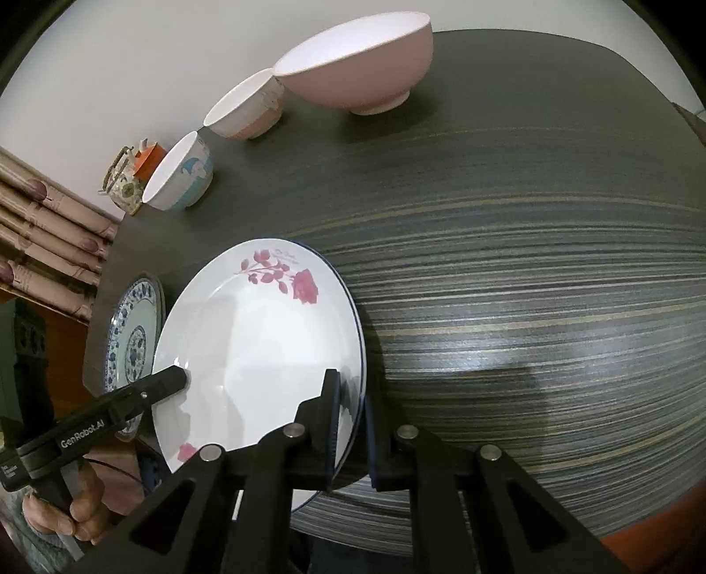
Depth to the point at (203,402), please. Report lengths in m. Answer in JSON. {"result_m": 0.161}
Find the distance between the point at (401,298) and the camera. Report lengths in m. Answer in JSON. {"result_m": 0.146}
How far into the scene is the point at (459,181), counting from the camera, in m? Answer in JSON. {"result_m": 0.152}
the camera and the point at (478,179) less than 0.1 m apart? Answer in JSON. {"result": false}
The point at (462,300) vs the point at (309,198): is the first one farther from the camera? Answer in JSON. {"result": false}
